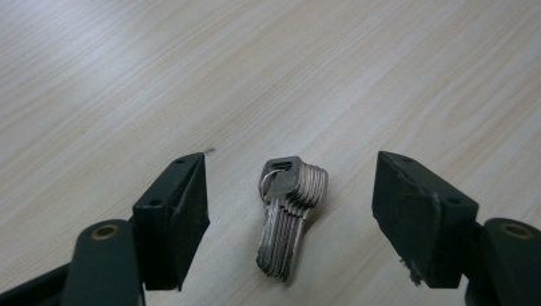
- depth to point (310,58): 0.178 meters
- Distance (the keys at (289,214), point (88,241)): 0.081 meters
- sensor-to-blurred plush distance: Blurred plush not visible
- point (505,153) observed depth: 0.140 meters
